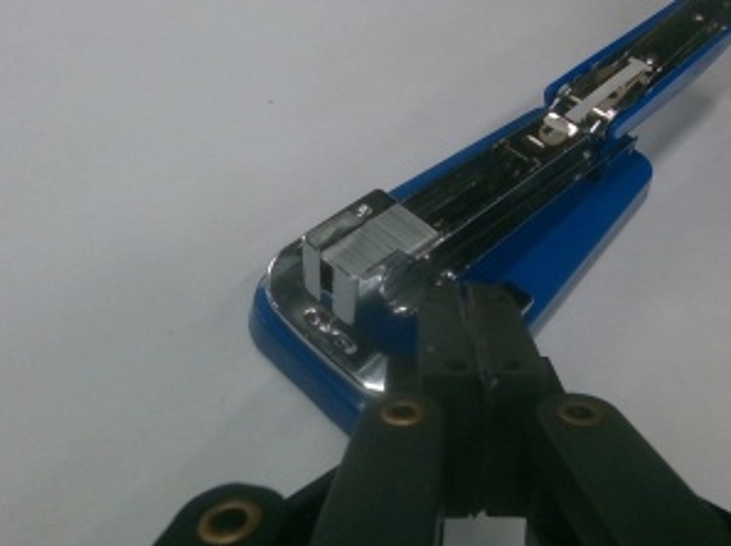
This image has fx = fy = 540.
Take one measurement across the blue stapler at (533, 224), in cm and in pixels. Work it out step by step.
Physical span ≈ 4.5 cm
Edges: (482, 142), (569, 281)
Span in pixels = √((569 - 482)² + (281 - 142)²) = 164 px
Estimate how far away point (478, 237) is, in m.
0.126
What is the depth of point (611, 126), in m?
0.155
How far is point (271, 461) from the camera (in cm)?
11.5
